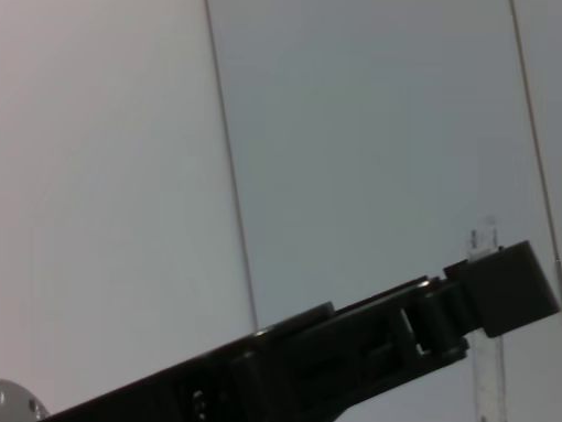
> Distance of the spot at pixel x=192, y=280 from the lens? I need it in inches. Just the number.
31.1
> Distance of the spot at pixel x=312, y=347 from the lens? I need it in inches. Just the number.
5.6
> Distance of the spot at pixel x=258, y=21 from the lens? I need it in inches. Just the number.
31.2
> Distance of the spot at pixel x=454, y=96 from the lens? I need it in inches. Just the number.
22.7
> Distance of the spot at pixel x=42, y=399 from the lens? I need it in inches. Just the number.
27.1
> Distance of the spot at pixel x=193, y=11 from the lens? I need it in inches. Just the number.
33.3
